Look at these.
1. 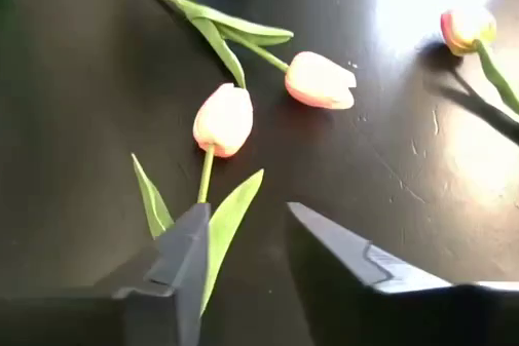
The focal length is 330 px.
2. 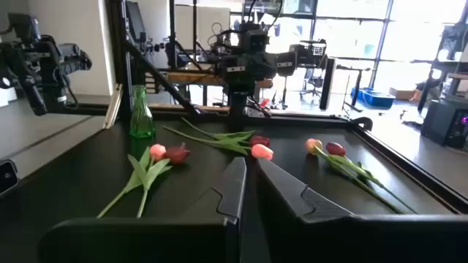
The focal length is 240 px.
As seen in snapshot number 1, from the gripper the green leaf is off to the left.
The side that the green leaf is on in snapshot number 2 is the left.
